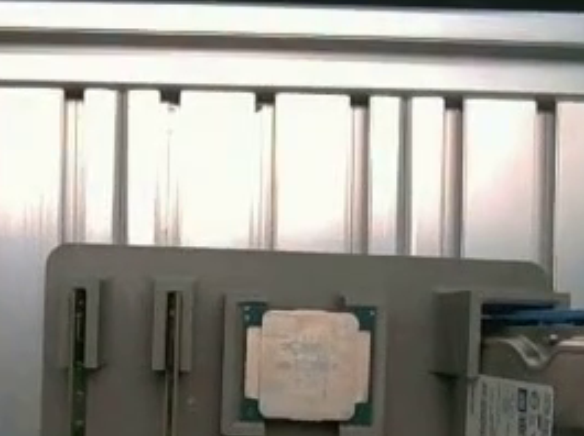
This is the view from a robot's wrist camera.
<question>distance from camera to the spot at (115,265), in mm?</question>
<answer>349 mm</answer>
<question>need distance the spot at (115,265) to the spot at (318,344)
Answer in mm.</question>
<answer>88 mm</answer>
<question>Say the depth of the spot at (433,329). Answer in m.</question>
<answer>0.363 m</answer>
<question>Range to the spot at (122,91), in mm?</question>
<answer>367 mm</answer>
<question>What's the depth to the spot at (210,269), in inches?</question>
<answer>13.9 in</answer>
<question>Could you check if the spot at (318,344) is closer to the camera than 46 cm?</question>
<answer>yep</answer>
